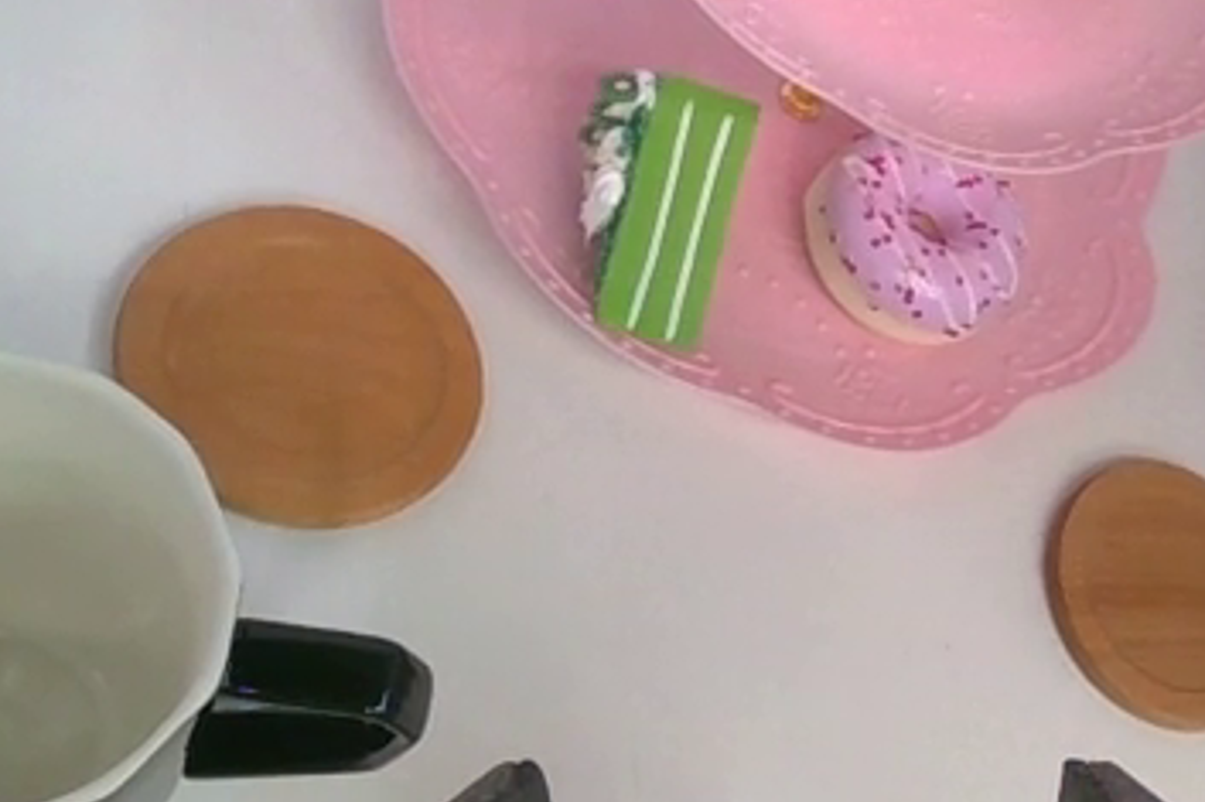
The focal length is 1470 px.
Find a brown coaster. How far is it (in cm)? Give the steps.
Location: (295, 346)
Opposite edges: (191, 226), (422, 495)
Size in the image = √((422 − 191)² + (495 − 226)²) = 355 px
Physical size ≈ 9.1 cm
Depth = focal length × physical size ÷ size in the image = 1470 × 9.1 ÷ 355 = 37.7 cm
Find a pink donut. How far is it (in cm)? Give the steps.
Location: (916, 220)
Opposite edges: (810, 206), (1015, 282)
Size in the image = √((1015 − 810)² + (282 − 206)²) = 219 px
Physical size ≈ 6.6 cm
Depth = focal length × physical size ÷ size in the image = 1470 × 6.6 ÷ 219 = 44.3 cm
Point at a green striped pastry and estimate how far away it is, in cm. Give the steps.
Location: (667, 134)
Opposite edges: (616, 326), (684, 79)
Size in the image = √((684 − 616)² + (326 − 79)²) = 256 px
Physical size ≈ 6.9 cm
Depth = focal length × physical size ÷ size in the image = 1470 × 6.9 ÷ 256 = 39.6 cm
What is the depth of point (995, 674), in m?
0.436
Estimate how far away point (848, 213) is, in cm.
43.1
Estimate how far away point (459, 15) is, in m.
0.421
